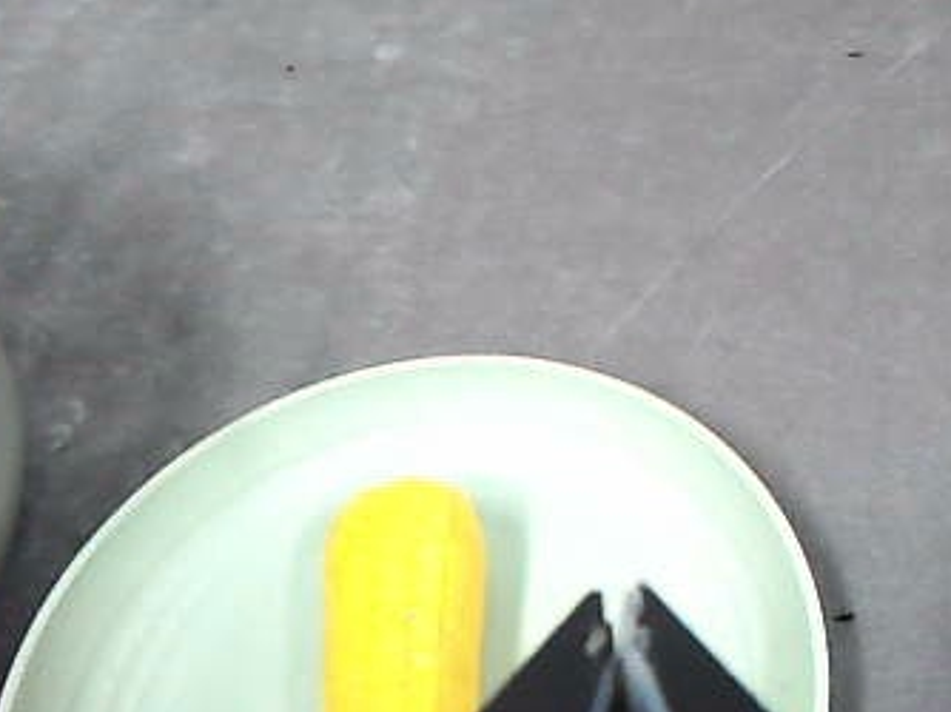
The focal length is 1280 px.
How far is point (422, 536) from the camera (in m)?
0.318
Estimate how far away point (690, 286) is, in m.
0.422
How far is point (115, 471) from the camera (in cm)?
39.6
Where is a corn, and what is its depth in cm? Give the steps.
Location: (405, 551)
Opposite edges: (326, 658), (480, 661)
Apparent size = sqrt((480 - 326)^2 + (661 - 658)^2) = 154 px
Actual size: about 3.6 cm
Depth = focal length * actual size / apparent size = 1280 * 3.6 / 154 = 29.9 cm
